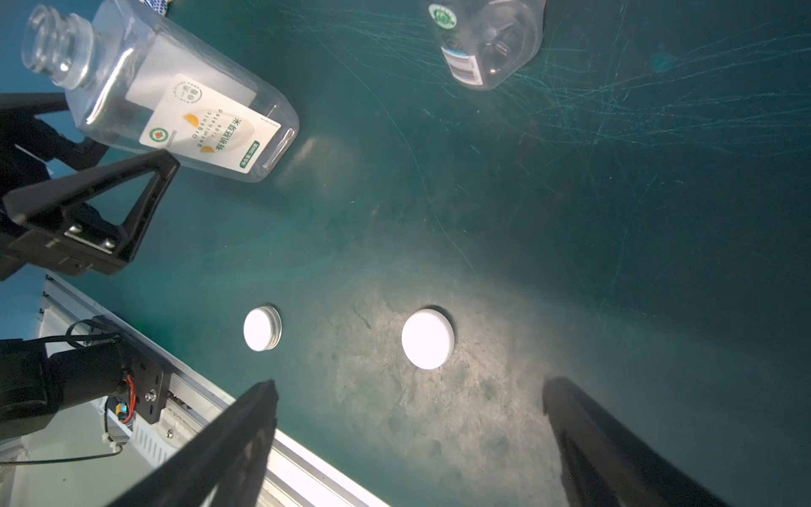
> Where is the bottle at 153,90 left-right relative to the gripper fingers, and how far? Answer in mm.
It comes to 176 mm left.
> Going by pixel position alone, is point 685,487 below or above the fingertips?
Point 685,487 appears below the fingertips in the picture.
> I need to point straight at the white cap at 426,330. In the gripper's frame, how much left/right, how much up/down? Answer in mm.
Go 14 mm right and 64 mm down.
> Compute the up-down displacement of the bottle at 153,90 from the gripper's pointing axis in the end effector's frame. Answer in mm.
Shift 85 mm up to line up.
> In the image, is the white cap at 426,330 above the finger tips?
Yes.
